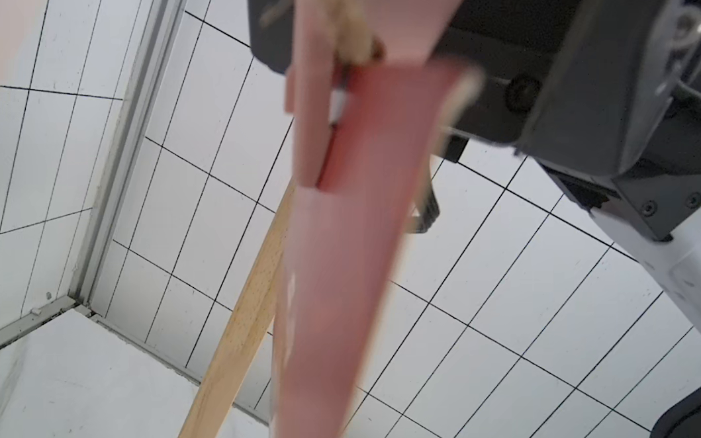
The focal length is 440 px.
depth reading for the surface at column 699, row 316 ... 278 mm
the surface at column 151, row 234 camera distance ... 633 mm
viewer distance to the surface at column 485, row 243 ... 607 mm
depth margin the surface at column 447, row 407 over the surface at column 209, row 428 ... 351 mm
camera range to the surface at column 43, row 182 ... 468 mm
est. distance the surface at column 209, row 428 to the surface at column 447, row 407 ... 438 mm
